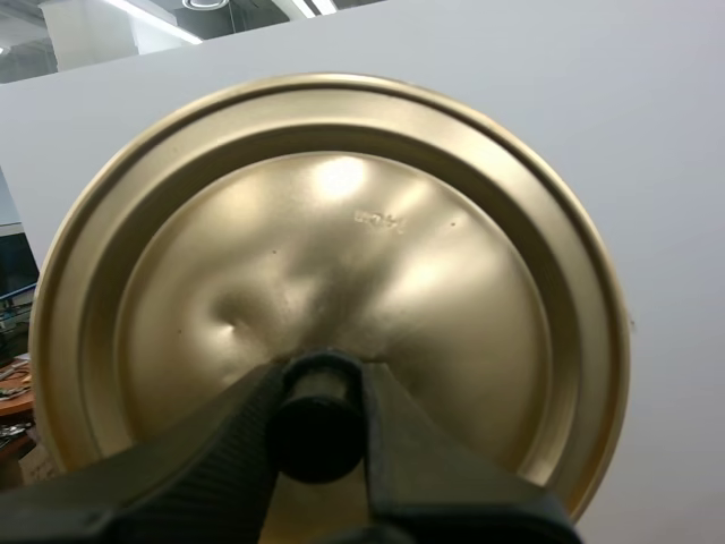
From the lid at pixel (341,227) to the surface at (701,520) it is 22 in.
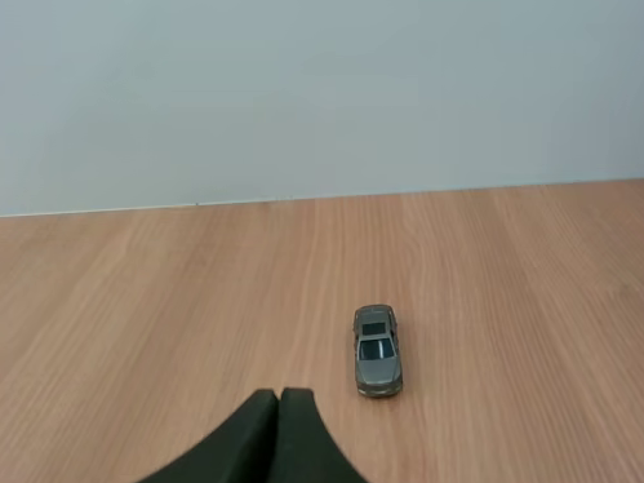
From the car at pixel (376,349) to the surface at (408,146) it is 9 in.
